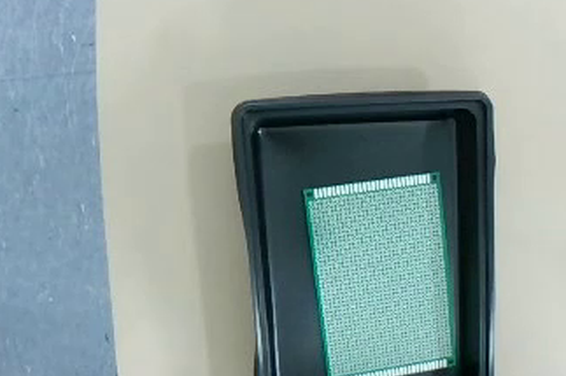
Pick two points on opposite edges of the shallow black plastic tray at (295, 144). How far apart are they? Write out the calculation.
Real span ≈ 13.2 cm
Edge pixels: (251, 273), (491, 255)
Apparent span = √((491 - 251)² + (273 - 255)²) = 241 px
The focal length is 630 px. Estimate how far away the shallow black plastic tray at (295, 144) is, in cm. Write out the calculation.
Depth = focal length × real span / apparent span = 630 × 13.2 / 241 = 34.5 cm
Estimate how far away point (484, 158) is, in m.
0.326
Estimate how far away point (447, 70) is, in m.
0.347
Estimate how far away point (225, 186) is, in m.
0.346
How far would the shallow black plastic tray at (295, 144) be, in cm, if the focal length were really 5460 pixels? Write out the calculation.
Depth = focal length × real span / apparent span = 5460 × 13.2 / 241 = 299.1 cm
